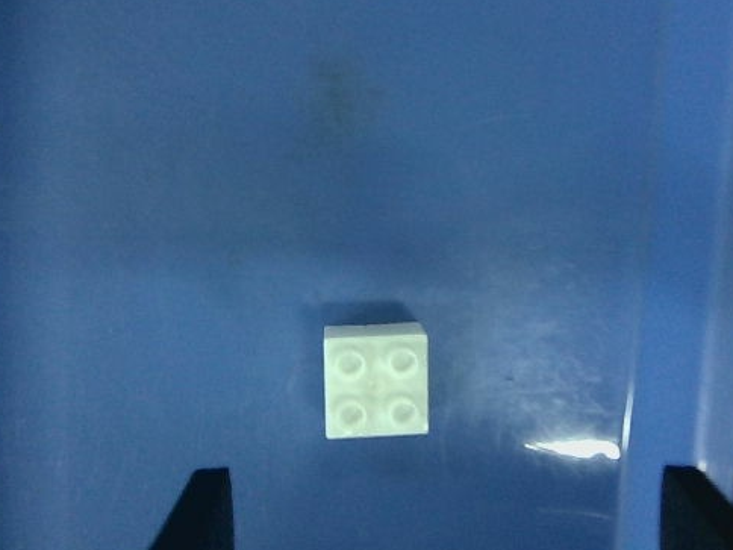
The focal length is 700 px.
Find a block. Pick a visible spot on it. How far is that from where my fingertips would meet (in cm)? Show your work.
Where the fingertips would meet: at (449, 476), depth ≈ 16.0 cm
Block: at (376, 364), depth ≈ 21.8 cm
Forward = object depth − fingertip depth = 21.8 − 16.0 = 5.8 cm
Right of the fingertips ≈ -1.8 cm
Down from the fingertips ≈ -1.4 cm
Total distance = √(forward² + right² + down²) = √(5.8² + (-1.8)² + (-1.4)²) = 6.2 cm
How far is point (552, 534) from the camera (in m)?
0.25
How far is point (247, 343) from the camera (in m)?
0.23
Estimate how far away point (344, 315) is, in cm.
23.6
